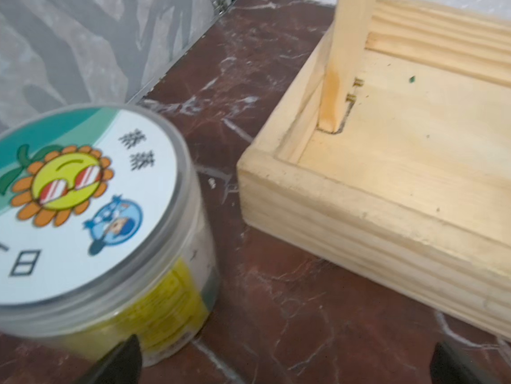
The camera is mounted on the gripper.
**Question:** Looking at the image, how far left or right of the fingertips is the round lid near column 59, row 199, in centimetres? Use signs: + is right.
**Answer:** -7.4

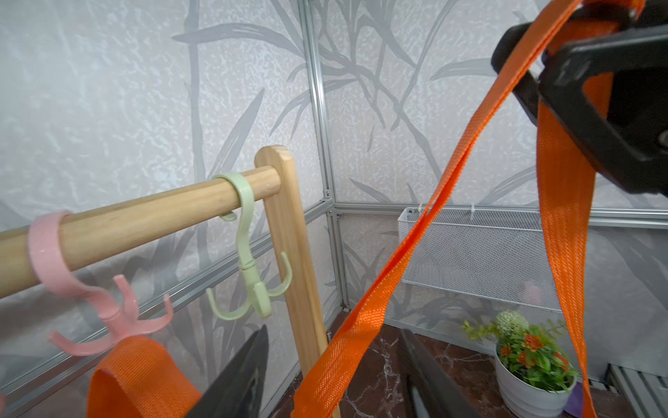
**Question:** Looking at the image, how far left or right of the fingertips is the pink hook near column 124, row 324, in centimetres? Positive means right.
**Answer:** -15.4

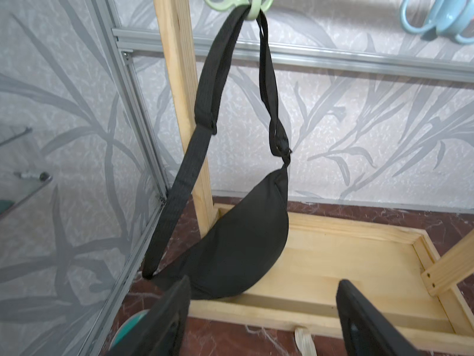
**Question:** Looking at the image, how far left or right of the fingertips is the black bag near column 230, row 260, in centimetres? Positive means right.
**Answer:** -6.4

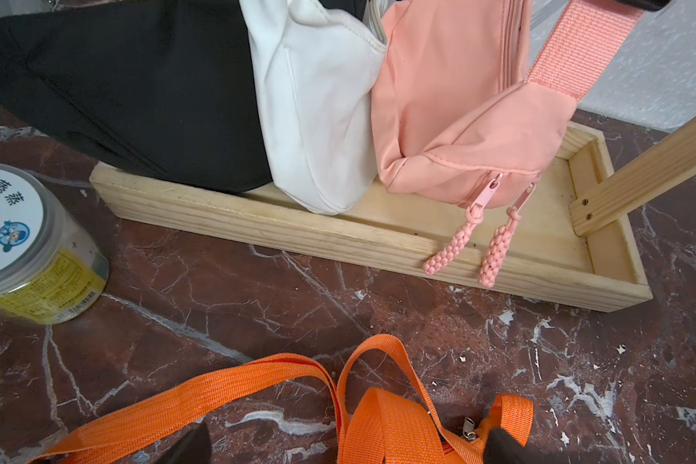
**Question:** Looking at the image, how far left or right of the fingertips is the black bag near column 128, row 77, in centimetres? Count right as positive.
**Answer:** -15.6

